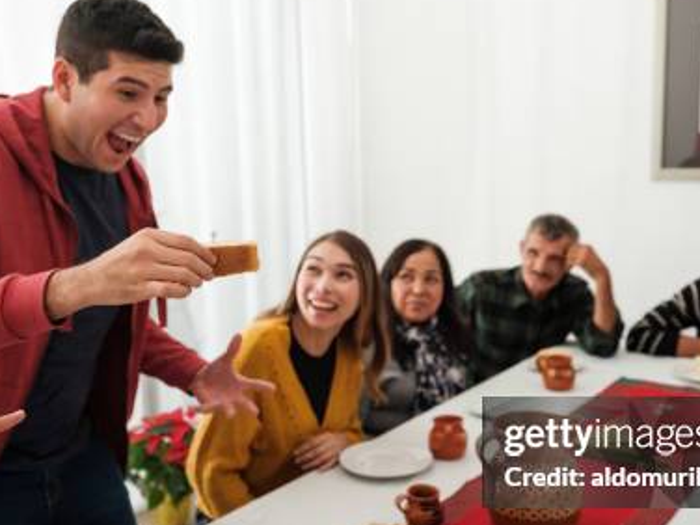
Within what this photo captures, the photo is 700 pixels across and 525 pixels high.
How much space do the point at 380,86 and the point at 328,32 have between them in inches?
17.6

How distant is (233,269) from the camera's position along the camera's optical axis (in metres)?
1.44

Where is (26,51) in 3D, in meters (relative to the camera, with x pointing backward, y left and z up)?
(-2.74, 1.08, 0.70)

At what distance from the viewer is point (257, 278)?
3.78 m

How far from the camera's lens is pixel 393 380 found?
250 centimetres

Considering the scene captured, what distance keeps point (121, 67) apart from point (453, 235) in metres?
3.04

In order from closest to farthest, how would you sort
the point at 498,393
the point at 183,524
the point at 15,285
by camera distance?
the point at 15,285 < the point at 498,393 < the point at 183,524

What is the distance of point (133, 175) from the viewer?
5.80 feet

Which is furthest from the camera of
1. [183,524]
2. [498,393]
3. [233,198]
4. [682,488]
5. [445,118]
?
[445,118]

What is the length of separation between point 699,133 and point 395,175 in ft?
5.28

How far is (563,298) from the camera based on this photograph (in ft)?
9.76

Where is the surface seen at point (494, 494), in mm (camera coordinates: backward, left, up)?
(-1322, -247, -397)

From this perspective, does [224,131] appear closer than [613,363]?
No

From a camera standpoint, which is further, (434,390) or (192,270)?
(434,390)

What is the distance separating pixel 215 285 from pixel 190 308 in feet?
0.59

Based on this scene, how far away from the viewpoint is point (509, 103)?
13.3 ft

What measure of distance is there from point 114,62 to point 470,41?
118 inches

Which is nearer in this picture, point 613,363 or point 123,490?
point 123,490

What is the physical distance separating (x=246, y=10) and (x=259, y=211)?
0.90 metres

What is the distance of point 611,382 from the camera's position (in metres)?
2.34

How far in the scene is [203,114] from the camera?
343 cm

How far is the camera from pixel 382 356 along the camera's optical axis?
2.19 m

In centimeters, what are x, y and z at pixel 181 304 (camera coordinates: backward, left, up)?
(-330, 70, -18)
